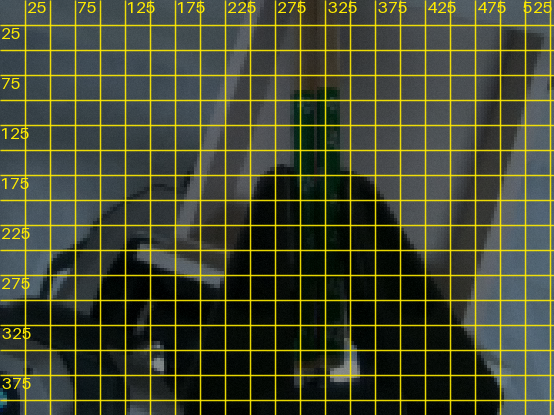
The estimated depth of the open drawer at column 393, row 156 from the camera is 58.1 centimetres.
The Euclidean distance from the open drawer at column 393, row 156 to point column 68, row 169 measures 81.1 centimetres.
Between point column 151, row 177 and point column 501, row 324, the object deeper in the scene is point column 151, row 177.
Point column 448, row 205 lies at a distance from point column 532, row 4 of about 28.0 centimetres.
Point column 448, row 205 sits 57.0 centimetres from the camera.
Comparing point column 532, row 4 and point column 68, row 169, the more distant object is point column 68, row 169.
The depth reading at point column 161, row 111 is 102.1 centimetres.
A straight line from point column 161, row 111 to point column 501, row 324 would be 87.5 centimetres long.
